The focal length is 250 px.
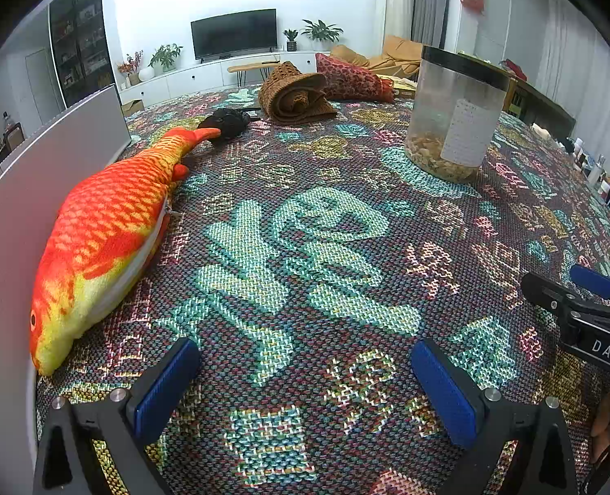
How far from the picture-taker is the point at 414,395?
0.292ft

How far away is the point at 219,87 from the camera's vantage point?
206.2cm

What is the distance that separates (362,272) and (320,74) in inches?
9.46

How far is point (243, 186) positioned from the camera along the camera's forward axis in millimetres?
185

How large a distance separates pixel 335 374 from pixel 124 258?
12.1 centimetres

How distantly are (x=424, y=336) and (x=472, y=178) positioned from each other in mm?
175

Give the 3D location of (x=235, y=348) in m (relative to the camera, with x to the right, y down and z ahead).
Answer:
(-0.032, 0.046, 0.105)

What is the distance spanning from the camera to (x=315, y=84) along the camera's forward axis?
25.0cm

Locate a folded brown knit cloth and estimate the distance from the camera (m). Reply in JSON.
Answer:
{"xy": [294, 95], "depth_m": 0.243}

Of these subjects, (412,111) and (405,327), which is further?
(412,111)

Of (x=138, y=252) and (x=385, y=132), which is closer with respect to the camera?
(x=138, y=252)

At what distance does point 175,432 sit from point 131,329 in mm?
61

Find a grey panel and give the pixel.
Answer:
[10, 216]

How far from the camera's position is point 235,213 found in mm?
163

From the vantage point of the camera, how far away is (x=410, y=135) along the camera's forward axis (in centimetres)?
20.4

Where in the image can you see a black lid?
(466,66)

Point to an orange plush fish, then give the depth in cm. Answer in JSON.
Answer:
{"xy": [104, 241], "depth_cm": 10.1}

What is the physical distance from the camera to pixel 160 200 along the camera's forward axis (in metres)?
0.136

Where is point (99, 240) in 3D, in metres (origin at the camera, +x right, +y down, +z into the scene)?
(-0.107, -0.006, 0.099)

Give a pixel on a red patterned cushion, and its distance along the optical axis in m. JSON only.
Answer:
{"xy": [351, 83], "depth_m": 0.312}

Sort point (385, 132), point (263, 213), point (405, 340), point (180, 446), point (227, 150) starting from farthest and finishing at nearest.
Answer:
1. point (385, 132)
2. point (227, 150)
3. point (263, 213)
4. point (405, 340)
5. point (180, 446)

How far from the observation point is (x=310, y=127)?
0.259 metres
